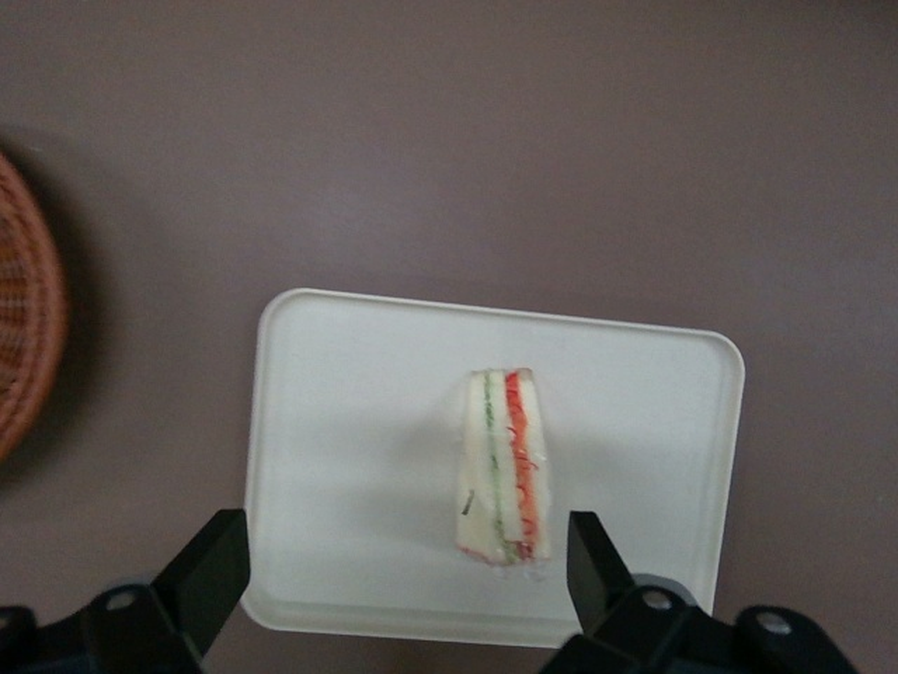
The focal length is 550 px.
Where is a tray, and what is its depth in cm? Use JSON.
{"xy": [359, 372], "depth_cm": 41.8}
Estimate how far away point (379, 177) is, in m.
0.41
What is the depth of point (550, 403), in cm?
42.9
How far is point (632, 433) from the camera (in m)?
0.43
